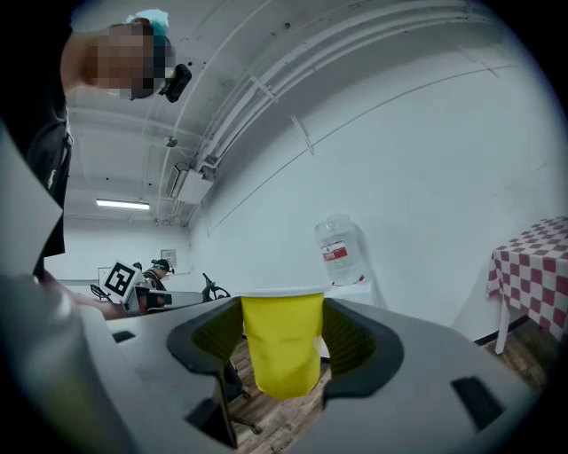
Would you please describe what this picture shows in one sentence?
A gripper with dark jaws holds a yellow cup in a white-walled room, with a person at the upper left, another person in the background, a large clear water jug and a table with a checkered cloth.
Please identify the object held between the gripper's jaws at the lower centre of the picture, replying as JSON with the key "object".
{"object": "yellow cup"}
is point <169, 191> more distant from the lens than the yellow cup near <282, 341>
Yes.
Let me know the depth of point <351, 158>. Use cm. Leave out the unit.
94
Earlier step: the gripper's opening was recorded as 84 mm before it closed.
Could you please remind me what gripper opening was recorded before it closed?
The recorded gripper opening was 84 mm.
How far would I have to move to get from the yellow cup near <282, 341> to point <351, 158> in a straight line? Use cm. Leave out the unit.
121
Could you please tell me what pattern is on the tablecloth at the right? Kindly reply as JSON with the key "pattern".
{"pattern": "red and white checkered"}
